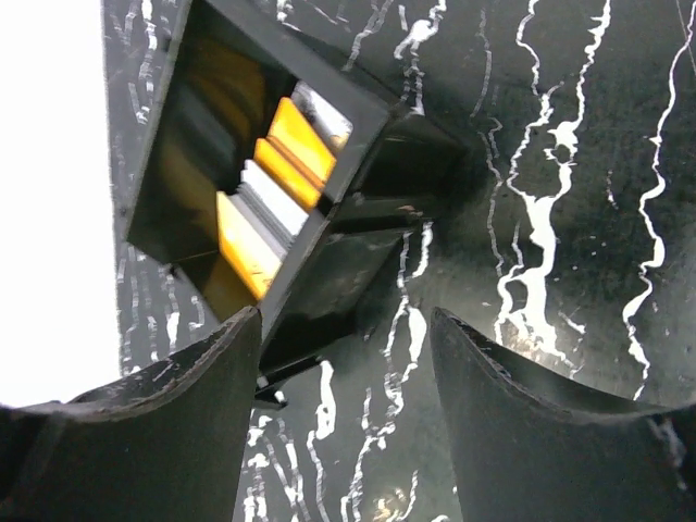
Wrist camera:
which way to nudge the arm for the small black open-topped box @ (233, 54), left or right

Left.

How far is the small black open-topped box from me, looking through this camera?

19.6 cm.

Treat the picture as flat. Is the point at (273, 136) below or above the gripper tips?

Above.

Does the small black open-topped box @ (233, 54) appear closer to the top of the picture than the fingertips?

Yes.

